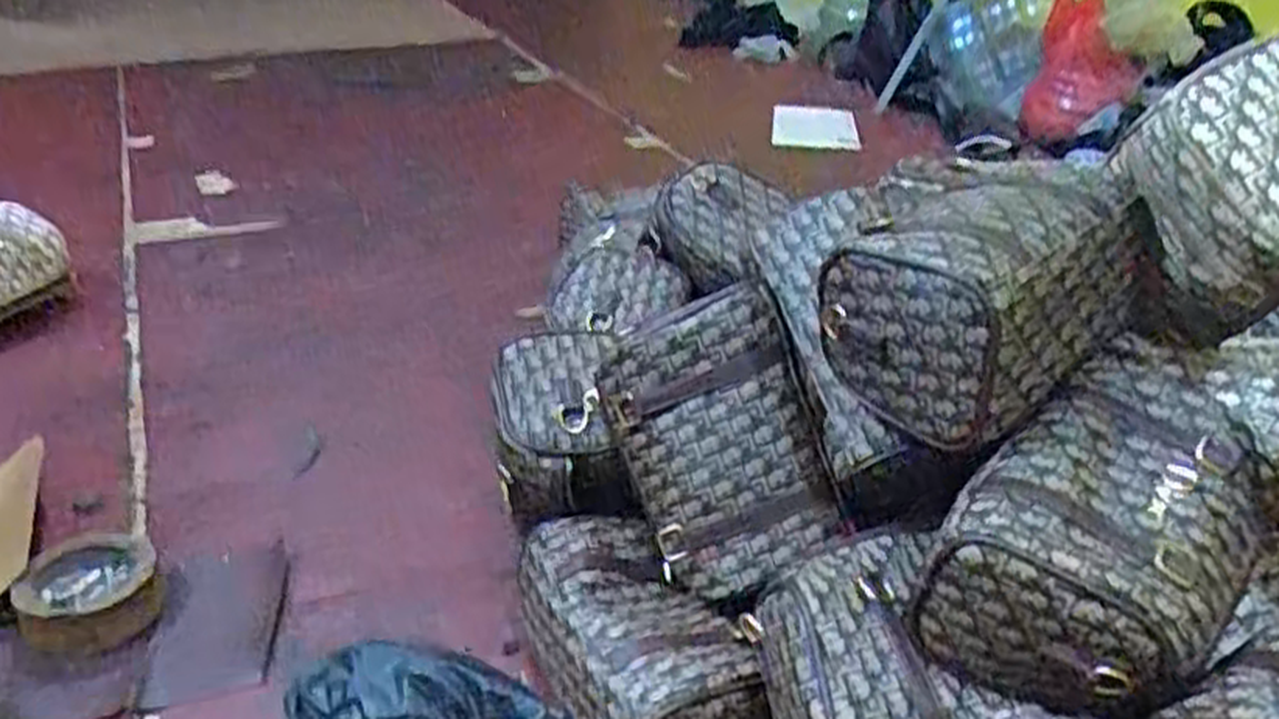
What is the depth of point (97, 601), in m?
0.857
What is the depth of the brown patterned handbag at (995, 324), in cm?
69.8
